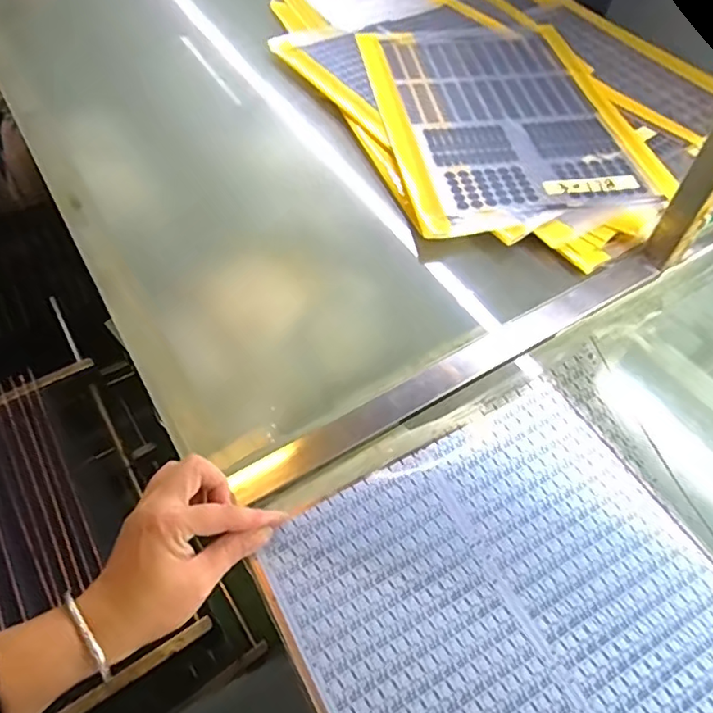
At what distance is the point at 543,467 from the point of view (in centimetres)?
41.6

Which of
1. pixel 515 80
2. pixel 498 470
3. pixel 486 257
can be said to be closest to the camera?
pixel 498 470

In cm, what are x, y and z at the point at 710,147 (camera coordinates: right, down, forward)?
(29.3, -17.4, 47.0)

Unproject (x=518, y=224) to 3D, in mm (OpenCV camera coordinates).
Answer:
(167, -136, 584)

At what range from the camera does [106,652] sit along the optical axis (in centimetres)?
33.6

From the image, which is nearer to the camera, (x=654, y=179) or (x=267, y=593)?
(x=267, y=593)

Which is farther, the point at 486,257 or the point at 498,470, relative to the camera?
the point at 486,257

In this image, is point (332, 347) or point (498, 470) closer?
point (498, 470)

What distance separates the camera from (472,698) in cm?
36.0

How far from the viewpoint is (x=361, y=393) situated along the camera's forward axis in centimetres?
49.5

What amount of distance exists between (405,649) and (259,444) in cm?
18.6

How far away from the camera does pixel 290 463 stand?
450 millimetres

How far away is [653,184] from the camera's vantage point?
0.628m

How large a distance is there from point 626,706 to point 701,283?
40.2 cm

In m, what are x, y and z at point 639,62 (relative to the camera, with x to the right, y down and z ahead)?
(0.391, -0.406, 0.782)

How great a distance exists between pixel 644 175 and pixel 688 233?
0.136 metres

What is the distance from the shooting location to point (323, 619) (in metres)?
0.386

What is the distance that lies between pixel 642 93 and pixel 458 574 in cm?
67.6

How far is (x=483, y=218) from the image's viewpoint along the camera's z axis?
0.590m

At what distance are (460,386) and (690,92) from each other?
1.835ft

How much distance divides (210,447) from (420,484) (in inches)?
6.83

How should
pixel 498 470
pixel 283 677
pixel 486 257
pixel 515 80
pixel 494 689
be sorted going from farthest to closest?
pixel 515 80 → pixel 486 257 → pixel 283 677 → pixel 498 470 → pixel 494 689

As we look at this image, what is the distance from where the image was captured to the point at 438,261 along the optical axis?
59.7cm
